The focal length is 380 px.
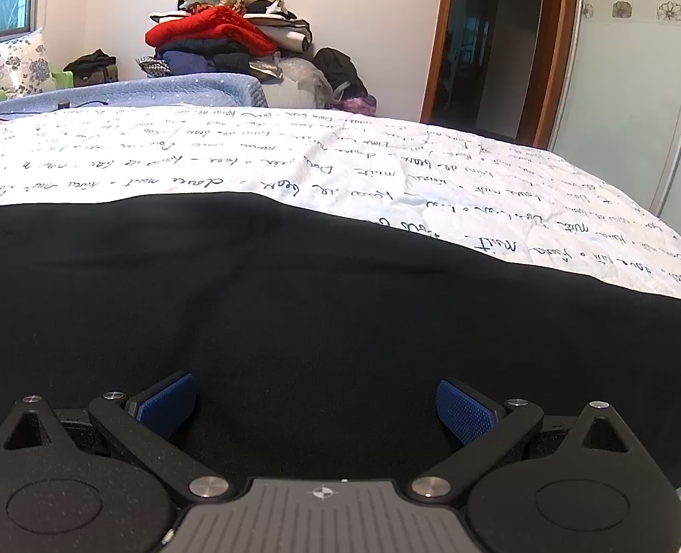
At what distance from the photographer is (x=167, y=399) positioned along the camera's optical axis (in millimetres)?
109

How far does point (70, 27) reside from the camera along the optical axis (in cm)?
181.0

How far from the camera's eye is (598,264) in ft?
0.913

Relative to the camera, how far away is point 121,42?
206.7cm

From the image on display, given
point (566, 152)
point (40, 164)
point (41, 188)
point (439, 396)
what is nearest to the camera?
point (439, 396)

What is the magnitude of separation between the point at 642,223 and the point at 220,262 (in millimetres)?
549

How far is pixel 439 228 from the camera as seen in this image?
281 mm

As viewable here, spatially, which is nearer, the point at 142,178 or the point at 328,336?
the point at 328,336

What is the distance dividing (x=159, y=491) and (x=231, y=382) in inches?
3.42

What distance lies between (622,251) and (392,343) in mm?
319

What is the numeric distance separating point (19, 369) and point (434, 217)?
29.7cm

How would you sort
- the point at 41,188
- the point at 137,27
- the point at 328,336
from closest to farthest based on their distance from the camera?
the point at 328,336 → the point at 41,188 → the point at 137,27

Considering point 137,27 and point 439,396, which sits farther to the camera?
point 137,27

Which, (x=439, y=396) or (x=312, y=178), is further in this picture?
(x=312, y=178)

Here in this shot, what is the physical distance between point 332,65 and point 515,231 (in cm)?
215.3

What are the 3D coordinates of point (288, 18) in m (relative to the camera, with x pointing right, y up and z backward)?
(-0.270, 1.460, -1.765)

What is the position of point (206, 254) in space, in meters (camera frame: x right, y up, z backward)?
(-0.075, 0.013, -0.202)

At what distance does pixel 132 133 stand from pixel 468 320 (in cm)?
48.0

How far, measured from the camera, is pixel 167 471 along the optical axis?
0.062 metres

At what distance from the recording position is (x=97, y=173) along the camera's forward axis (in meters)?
0.306

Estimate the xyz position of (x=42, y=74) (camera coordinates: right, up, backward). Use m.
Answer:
(-1.760, 1.246, -1.495)

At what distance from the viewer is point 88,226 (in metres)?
0.208

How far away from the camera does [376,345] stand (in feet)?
0.532
